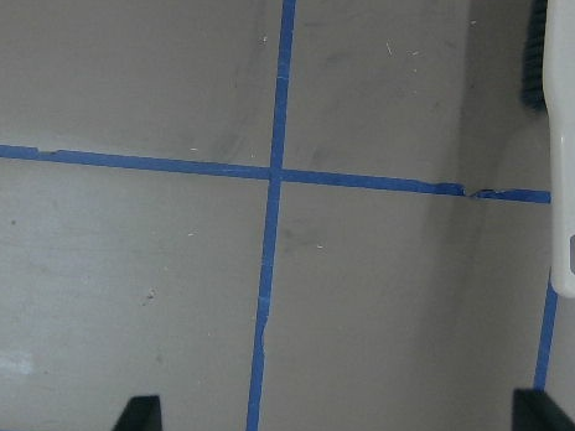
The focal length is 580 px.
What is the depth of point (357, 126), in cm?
45.9
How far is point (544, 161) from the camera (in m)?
0.47
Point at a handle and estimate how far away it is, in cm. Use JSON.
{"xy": [566, 150], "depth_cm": 40.0}
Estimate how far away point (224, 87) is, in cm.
45.3
